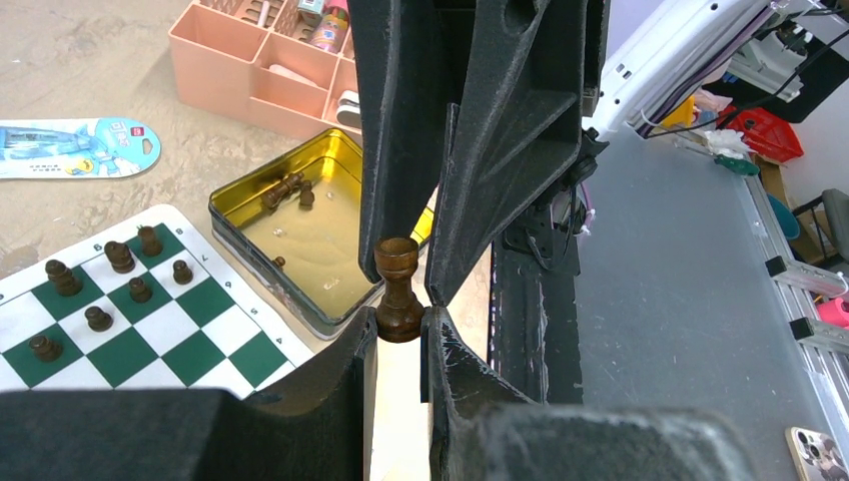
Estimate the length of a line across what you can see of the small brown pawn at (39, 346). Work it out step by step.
Real span ≈ 2.3 cm
Endpoints: (29, 341), (58, 356)
Span in pixels = √((58 - 29)² + (356 - 341)²) = 33 px
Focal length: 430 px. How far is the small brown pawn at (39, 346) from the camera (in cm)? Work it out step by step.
Distance from the camera = focal length · real span / span in pixels = 430 · 2.3 / 33 = 30.0 cm
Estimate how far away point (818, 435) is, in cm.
55.0
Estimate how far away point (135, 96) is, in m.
0.48
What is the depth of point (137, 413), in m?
0.03
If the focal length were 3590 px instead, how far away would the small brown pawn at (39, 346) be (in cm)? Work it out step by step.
Distance from the camera = focal length · real span / span in pixels = 3590 · 2.3 / 33 = 250.2 cm
